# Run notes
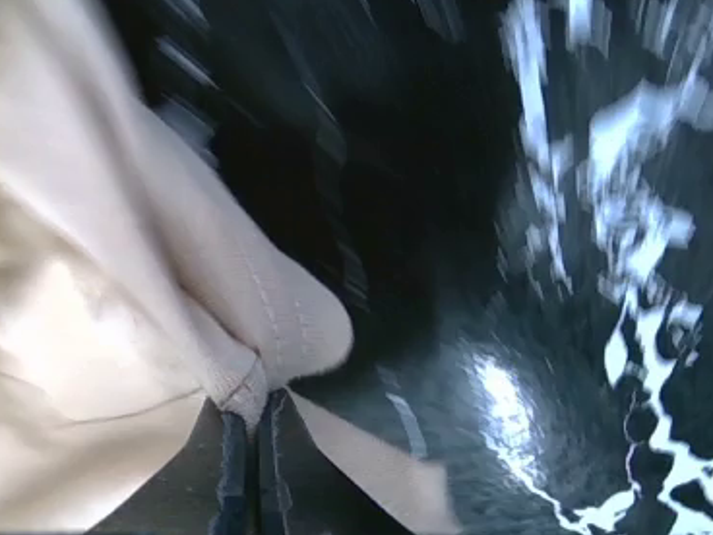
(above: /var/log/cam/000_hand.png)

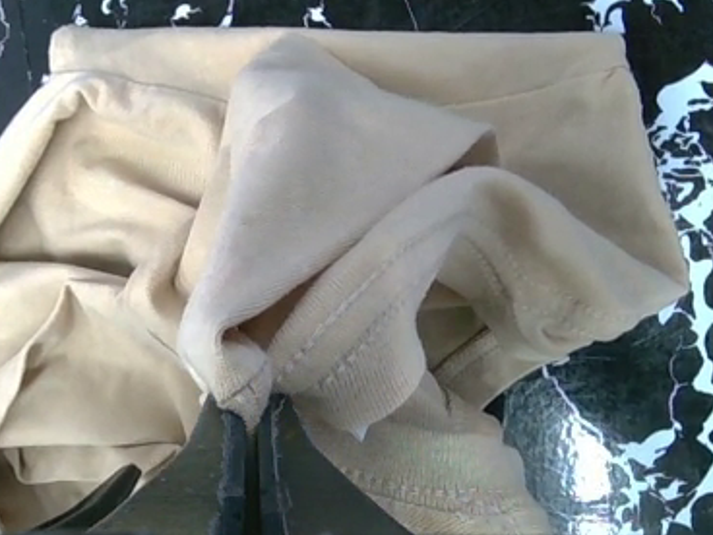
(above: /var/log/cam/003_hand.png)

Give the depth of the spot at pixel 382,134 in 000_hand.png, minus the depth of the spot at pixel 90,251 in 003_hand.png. -9.0 centimeters
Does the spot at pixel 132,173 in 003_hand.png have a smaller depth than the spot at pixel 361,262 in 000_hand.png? No
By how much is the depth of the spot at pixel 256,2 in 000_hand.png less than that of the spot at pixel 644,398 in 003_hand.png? 5.3 centimeters
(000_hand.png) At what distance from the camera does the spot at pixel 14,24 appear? 18.8 centimeters
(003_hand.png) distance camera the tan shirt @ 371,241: 16.3 centimeters
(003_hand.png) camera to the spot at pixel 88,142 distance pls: 30.8 centimeters
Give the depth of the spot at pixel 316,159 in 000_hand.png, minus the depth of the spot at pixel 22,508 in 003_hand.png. -10.7 centimeters
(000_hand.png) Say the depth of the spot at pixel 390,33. 22.3 centimeters
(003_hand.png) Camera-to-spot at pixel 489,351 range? 23.6 centimeters
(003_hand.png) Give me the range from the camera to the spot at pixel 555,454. 28.8 centimeters
